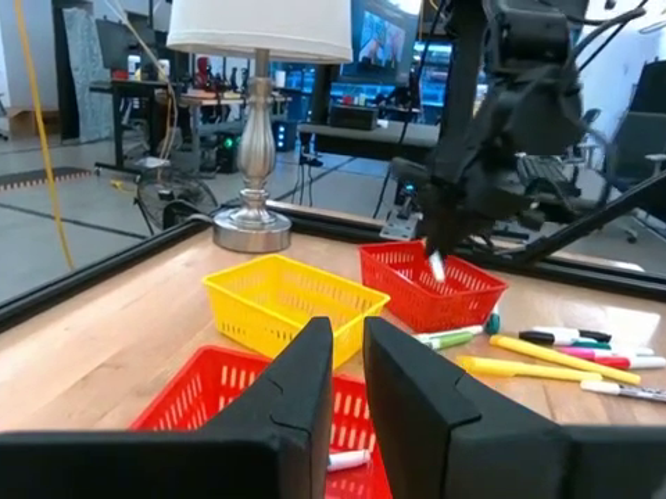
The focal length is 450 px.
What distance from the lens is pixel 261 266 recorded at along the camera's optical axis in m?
0.504

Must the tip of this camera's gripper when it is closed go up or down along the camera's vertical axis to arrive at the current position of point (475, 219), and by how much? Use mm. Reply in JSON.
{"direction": "up", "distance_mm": 53}

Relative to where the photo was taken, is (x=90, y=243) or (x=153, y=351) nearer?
(x=153, y=351)

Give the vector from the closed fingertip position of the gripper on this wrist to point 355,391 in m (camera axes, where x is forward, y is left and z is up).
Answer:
(0.201, -0.013, -0.078)

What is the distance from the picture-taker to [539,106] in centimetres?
39.9

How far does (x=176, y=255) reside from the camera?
0.639 meters

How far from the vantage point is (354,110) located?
46.61 inches

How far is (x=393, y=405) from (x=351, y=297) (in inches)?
15.06

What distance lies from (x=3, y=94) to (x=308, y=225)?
5.635 meters

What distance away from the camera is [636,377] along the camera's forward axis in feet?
1.533

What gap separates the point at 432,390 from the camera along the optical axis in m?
0.069

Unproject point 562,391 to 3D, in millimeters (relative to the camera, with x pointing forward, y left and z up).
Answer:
(438, -216, -134)

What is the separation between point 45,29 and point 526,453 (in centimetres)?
608.1

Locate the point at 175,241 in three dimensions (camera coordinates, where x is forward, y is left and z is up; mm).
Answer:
(680, 245, 12)

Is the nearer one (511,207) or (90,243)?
(511,207)

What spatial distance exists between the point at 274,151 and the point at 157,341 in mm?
369

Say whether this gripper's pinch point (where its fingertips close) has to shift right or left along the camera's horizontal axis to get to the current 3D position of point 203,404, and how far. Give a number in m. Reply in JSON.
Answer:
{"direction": "left", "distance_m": 0.096}

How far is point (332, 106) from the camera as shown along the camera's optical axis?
47.41 inches

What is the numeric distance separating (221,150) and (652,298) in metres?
4.283

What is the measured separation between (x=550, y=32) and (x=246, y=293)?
39.8 centimetres

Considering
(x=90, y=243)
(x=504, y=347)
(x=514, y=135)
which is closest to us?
(x=514, y=135)

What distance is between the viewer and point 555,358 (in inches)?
19.01

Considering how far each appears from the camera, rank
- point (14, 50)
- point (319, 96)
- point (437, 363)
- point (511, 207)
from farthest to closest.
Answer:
point (14, 50) > point (319, 96) > point (511, 207) > point (437, 363)

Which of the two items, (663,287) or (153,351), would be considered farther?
(663,287)

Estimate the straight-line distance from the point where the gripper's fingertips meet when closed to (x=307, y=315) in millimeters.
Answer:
392

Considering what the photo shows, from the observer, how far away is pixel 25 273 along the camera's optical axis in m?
2.151

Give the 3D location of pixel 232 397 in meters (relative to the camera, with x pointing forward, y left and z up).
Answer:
(0.324, 0.074, -0.109)
